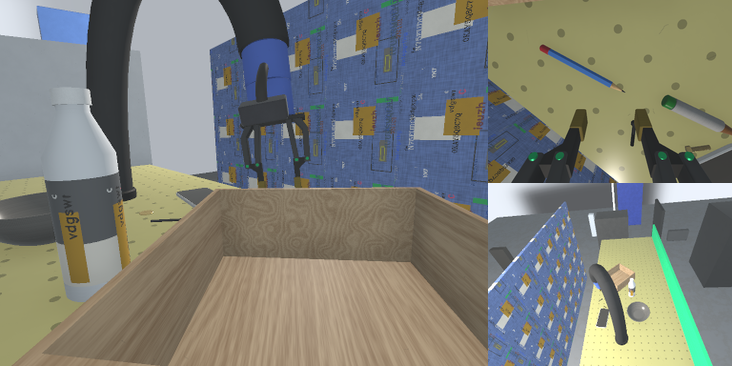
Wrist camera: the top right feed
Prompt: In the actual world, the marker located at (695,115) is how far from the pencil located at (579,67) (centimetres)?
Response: Close to 13.9 centimetres.

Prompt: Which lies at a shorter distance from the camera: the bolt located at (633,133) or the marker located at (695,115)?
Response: Pretty sure it's the marker.

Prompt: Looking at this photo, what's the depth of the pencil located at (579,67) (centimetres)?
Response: Around 14.7 centimetres.

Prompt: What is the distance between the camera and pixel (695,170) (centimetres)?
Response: Roughly 6.6 centimetres from the viewpoint.

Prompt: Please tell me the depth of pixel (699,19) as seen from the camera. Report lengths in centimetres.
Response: Maybe 12.6 centimetres.

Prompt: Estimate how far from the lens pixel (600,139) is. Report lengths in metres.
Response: Estimated at 0.183 metres.

